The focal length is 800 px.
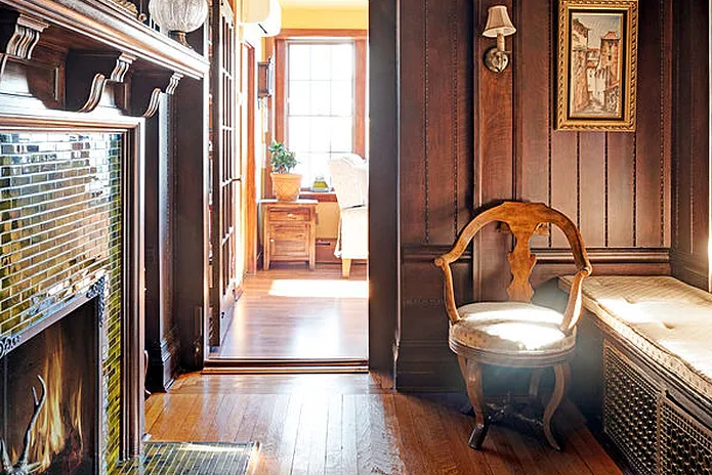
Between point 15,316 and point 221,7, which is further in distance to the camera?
point 221,7

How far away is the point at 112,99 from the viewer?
2.82 m

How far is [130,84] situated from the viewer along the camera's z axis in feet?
9.75

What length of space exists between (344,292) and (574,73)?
10.8 feet

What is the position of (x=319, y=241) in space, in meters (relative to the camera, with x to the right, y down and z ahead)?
(-0.39, 0.03, 8.45)

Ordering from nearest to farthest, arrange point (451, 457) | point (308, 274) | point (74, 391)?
point (74, 391), point (451, 457), point (308, 274)

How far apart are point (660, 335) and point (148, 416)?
2.30m

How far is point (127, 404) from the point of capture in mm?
3151

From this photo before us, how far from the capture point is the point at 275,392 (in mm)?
4138

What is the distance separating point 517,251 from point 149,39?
222 centimetres

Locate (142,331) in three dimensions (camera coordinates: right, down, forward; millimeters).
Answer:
(-871, 380, 3321)

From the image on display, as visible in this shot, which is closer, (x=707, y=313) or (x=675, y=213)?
(x=707, y=313)

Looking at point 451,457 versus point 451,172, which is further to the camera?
point 451,172

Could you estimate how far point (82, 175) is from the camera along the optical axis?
263cm

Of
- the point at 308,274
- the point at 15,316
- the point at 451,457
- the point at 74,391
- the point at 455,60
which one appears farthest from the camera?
the point at 308,274

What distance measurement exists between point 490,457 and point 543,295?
105 cm

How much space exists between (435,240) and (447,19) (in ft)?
3.61

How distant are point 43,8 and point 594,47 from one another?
2.98 m

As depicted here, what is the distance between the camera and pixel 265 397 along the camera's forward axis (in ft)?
13.3

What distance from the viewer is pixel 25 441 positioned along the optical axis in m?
2.35

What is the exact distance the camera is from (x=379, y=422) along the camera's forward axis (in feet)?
12.2

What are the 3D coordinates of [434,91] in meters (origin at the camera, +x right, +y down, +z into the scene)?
(0.39, -0.73, 3.97)

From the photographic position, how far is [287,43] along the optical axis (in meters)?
8.63
